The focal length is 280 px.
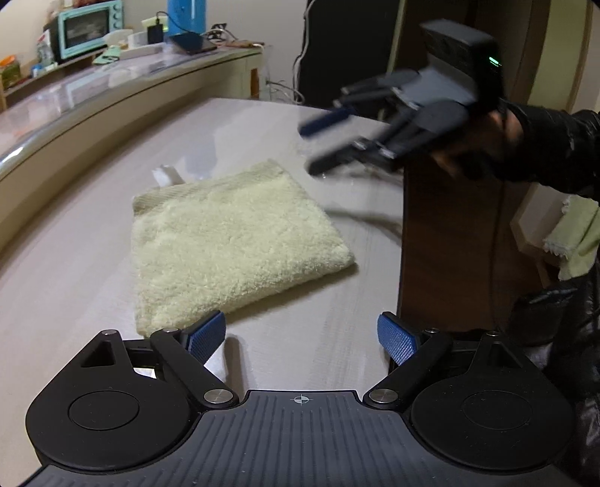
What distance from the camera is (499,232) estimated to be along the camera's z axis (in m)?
1.36

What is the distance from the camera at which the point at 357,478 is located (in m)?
0.04

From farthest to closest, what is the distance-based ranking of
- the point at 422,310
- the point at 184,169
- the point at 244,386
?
the point at 422,310 → the point at 184,169 → the point at 244,386

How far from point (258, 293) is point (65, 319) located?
6.05 inches

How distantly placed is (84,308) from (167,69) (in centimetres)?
41.6

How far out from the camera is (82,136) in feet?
0.86

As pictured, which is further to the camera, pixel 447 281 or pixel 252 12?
pixel 447 281

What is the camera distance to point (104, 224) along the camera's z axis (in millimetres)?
222

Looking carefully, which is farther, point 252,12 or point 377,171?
point 252,12

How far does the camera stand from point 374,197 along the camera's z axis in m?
0.28

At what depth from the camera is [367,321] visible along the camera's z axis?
0.18m

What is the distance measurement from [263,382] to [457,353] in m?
0.10

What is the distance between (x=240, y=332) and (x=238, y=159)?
0.22 m

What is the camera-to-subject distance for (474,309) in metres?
0.98

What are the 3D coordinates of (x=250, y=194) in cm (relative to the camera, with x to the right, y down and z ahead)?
(-4.4, -4.6, 23.2)

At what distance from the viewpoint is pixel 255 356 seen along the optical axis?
155 millimetres

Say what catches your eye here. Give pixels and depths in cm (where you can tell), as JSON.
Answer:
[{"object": "long curved counter", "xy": [112, 97], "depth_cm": 28.4}, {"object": "light table", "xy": [67, 270], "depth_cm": 18.0}, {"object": "teal toaster oven", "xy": [89, 27]}, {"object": "pale yellow towel", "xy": [233, 239], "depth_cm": 19.2}, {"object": "yellow-green cloth", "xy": [573, 239]}, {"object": "dark wooden panel", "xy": [450, 244], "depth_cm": 124.7}]

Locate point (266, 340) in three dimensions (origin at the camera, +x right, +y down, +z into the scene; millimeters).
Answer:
(-21, 55, 162)
